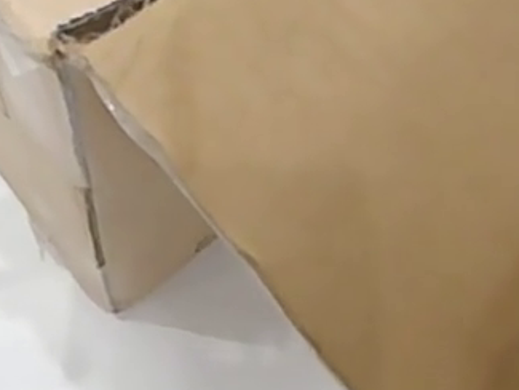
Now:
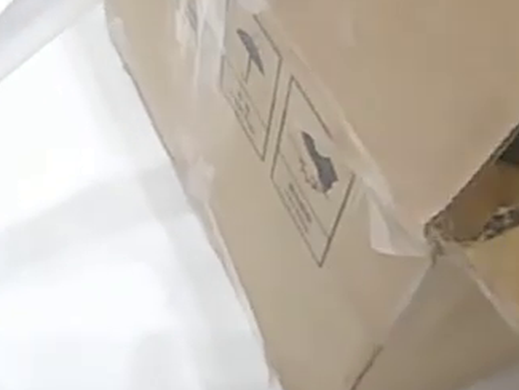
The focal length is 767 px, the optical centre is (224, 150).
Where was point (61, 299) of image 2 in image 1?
out of view
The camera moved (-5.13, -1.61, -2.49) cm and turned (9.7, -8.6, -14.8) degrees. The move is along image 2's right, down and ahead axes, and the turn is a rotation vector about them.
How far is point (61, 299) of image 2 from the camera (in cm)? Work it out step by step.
Match in image 1: out of view, so can't triangulate
Estimated depth ≈ 31.5 cm
